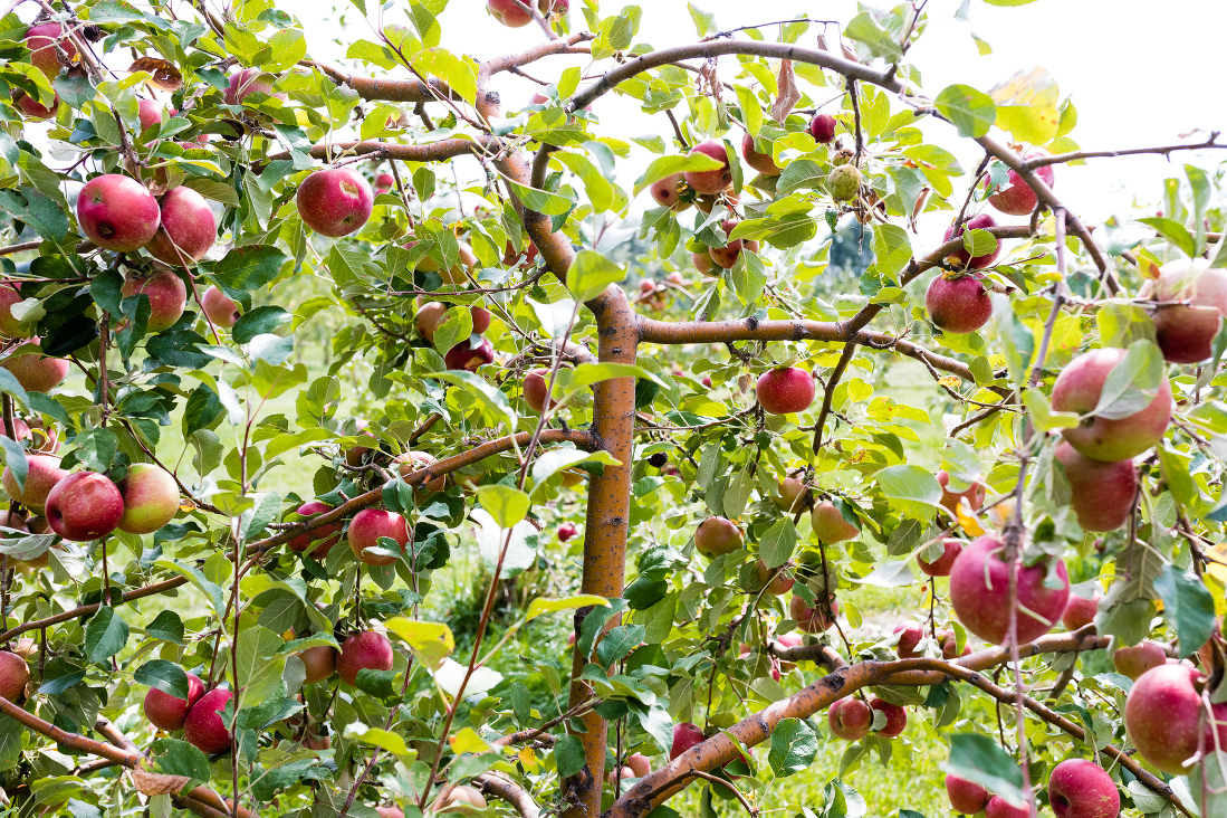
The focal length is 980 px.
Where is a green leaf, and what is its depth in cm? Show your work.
Location: (1187, 607)
Opposite edges: (1170, 566), (1200, 646)
Apparent span = √((1200 − 1170)² + (646 − 566)²) = 85 px
True span ≈ 5.2 cm
Depth = focal length × true span ÷ apparent span = 980 × 5.2 ÷ 85 = 60.0 cm
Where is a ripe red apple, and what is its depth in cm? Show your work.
Location: (994, 593)
Opposite edges: (950, 572), (1061, 616)
Apparent span = √((1061 − 950)² + (616 − 572)²) = 119 px
True span ≈ 7.7 cm
Depth = focal length × true span ÷ apparent span = 980 × 7.7 ÷ 119 = 63.4 cm
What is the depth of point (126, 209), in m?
0.832
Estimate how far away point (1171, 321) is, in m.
0.666
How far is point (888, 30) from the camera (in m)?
0.790
